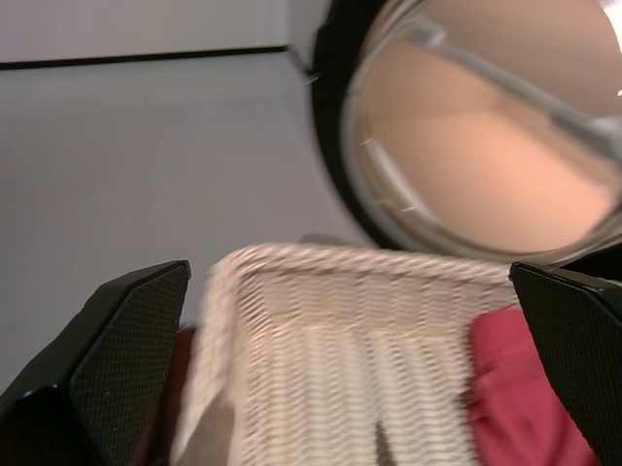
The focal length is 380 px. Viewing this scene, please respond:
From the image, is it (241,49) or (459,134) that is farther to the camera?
(241,49)

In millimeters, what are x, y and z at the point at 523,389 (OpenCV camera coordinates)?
(137, 98, 240)

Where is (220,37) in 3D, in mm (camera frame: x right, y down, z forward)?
(-353, -799, 1516)

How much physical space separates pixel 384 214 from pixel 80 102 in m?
1.24

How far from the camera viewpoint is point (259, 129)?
1.14 m

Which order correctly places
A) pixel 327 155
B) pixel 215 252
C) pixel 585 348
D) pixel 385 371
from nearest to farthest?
pixel 585 348, pixel 385 371, pixel 327 155, pixel 215 252

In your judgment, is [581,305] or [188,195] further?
[188,195]

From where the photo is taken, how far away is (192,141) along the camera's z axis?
3.539ft

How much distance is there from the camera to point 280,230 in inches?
32.70

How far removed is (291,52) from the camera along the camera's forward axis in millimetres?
1540

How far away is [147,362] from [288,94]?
4.383 feet

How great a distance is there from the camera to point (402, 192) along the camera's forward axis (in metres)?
0.34

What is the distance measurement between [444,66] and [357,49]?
9.8 cm

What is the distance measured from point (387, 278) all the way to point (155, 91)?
1282mm

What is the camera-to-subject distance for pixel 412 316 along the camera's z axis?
300 mm

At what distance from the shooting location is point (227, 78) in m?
1.40

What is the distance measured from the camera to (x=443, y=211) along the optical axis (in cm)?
33.1

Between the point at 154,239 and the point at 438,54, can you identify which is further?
the point at 154,239

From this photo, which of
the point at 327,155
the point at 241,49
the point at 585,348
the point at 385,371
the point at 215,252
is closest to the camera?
the point at 585,348

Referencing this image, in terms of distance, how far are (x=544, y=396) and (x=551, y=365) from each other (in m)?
0.18

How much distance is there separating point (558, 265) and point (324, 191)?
0.67m

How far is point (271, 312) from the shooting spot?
0.28m

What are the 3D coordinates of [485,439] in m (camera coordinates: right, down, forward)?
(0.113, 0.130, 0.240)
